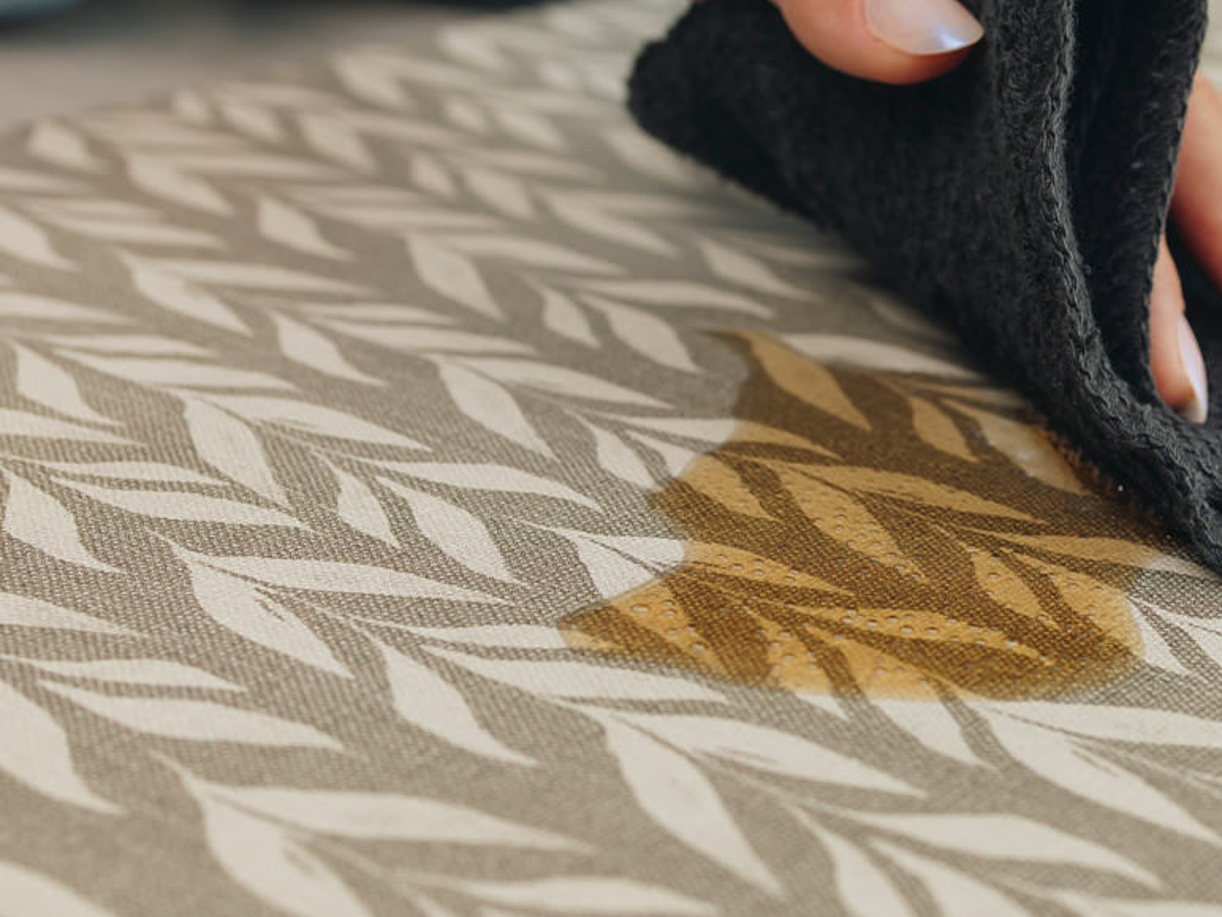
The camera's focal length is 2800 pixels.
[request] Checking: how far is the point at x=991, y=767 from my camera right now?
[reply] Approx. 38.0 centimetres
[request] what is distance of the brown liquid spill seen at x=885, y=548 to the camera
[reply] Approx. 42.3 centimetres
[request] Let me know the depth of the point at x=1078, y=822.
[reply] Approx. 37.1 centimetres
